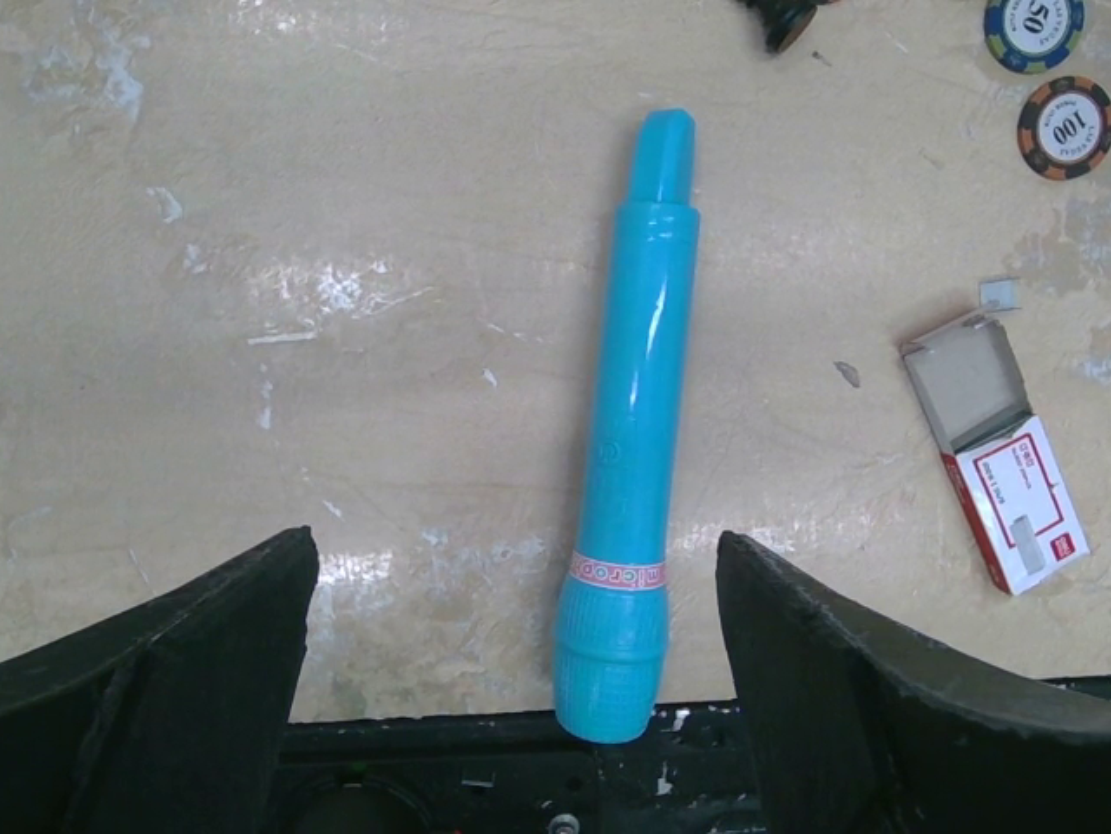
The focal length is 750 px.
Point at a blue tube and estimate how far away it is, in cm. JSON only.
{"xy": [634, 435], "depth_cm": 27.0}
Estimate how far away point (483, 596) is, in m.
0.31
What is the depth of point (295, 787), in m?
0.30
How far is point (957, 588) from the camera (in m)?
0.33
